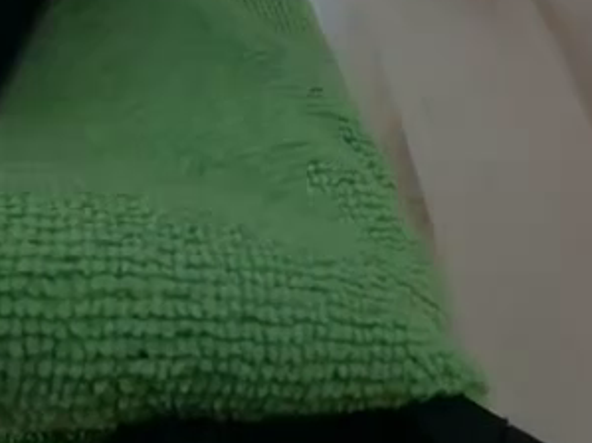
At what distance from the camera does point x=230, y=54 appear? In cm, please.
Close to 13.0 cm.
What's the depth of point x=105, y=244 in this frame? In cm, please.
7.9 cm.
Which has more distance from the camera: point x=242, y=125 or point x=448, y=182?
Farther: point x=448, y=182
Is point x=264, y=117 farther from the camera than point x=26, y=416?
Yes.
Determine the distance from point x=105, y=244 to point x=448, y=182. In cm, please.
The distance is about 8.6 cm.
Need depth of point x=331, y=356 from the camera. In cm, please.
Somewhere near 8.0 cm.
